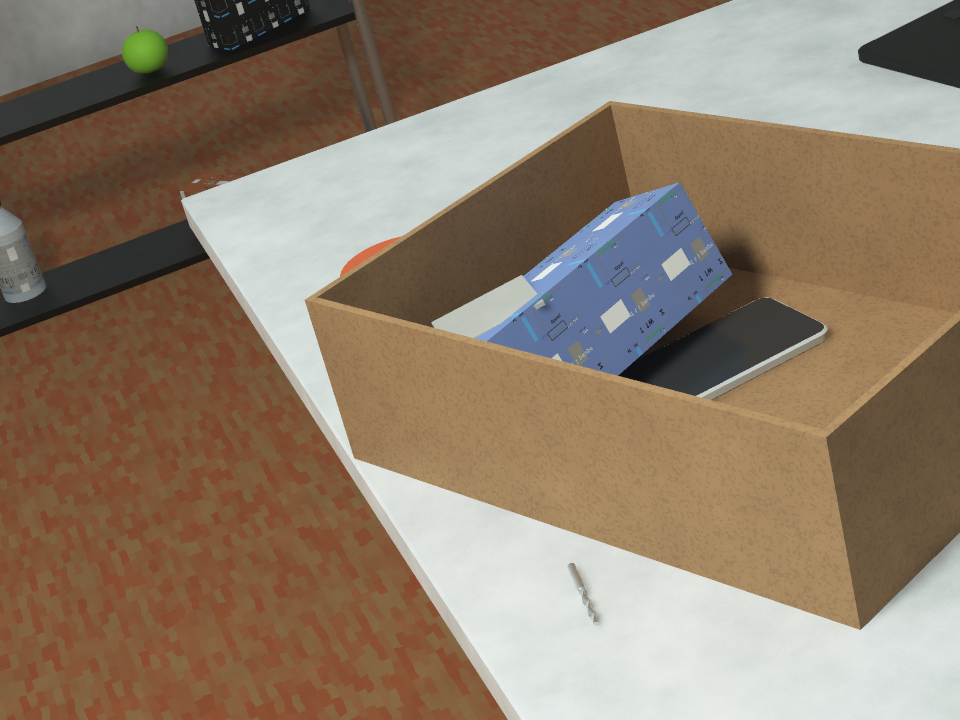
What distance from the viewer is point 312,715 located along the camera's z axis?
7.057 ft

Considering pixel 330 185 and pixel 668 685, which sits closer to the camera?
pixel 668 685

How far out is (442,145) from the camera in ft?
5.752

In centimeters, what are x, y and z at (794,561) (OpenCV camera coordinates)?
(16.5, 10.6, 105.7)

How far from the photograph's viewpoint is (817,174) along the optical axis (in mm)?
1320

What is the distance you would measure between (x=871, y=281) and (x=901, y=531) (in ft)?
1.030

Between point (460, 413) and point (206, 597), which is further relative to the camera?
point (206, 597)

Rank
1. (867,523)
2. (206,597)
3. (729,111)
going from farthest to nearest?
(206,597), (729,111), (867,523)

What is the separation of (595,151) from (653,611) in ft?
1.406

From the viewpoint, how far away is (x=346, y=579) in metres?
2.361

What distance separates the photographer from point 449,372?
1194mm

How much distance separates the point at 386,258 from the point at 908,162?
0.336 meters

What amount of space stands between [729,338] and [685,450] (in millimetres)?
260

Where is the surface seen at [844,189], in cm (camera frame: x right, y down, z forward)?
(23.7, -11.1, 131.0)

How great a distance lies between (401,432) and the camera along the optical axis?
1.265 meters

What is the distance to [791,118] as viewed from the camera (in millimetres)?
1630

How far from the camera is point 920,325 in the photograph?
4.247 feet
